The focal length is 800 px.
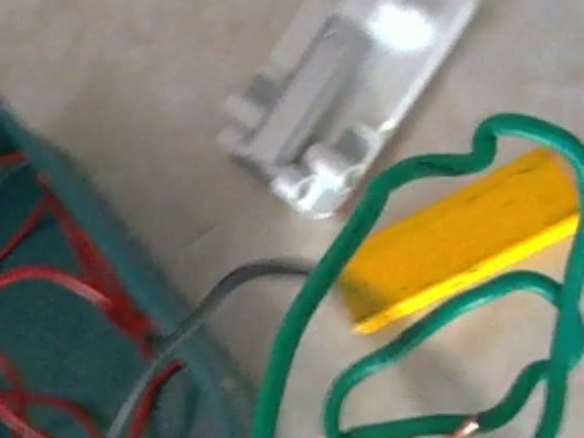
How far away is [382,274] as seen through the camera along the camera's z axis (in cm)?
29.2

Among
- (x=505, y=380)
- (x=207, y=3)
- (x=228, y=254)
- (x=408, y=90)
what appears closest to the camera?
(x=505, y=380)

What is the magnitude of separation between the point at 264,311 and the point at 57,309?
0.342 ft

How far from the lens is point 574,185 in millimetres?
274

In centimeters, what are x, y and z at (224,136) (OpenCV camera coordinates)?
(-2.8, -3.3, 32.6)

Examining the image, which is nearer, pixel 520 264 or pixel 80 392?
pixel 520 264

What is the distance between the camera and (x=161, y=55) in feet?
1.234

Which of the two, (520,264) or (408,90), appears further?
(408,90)

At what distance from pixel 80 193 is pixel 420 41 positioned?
0.142m

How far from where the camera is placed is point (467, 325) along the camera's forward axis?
0.291 m

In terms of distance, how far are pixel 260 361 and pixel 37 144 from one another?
123mm

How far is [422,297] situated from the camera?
0.288 m

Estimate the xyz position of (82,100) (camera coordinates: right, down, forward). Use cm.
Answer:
(-10.4, -5.9, 39.0)

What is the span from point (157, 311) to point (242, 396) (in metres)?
0.049

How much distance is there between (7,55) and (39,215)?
10.1 cm

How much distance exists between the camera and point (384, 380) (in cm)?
29.7

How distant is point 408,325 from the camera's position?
0.978ft

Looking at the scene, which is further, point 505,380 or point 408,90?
point 408,90

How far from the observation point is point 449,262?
285 millimetres

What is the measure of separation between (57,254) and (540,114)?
0.219 metres

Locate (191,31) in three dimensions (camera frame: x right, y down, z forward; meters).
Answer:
(-0.047, -0.088, 0.372)

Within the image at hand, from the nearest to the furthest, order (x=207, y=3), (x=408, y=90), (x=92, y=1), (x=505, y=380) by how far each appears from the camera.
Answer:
(x=505, y=380) < (x=408, y=90) < (x=207, y=3) < (x=92, y=1)

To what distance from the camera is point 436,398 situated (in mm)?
289
